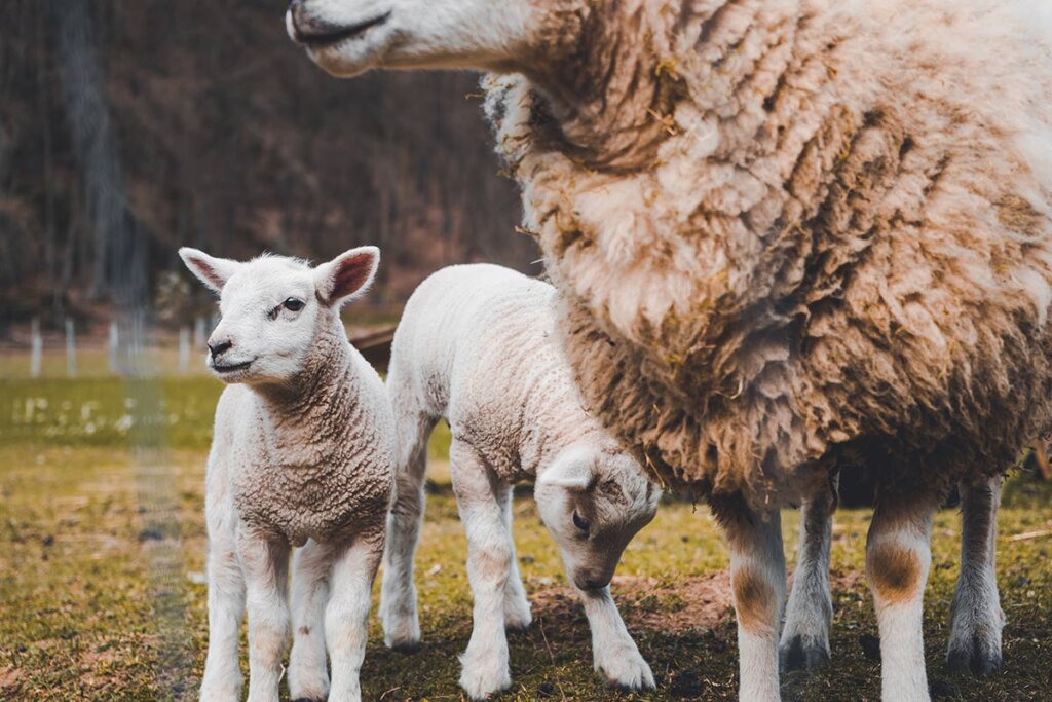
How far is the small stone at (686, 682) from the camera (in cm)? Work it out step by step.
Edges: (670, 686), (704, 686)
Actual span ~ 11.7 cm
Span in the image = 704 - 670 = 34 px
Focal length ~ 1090 px
Distance = focal length * actual span / span in the image = 1090 * 11.7 / 34 = 375.1 cm
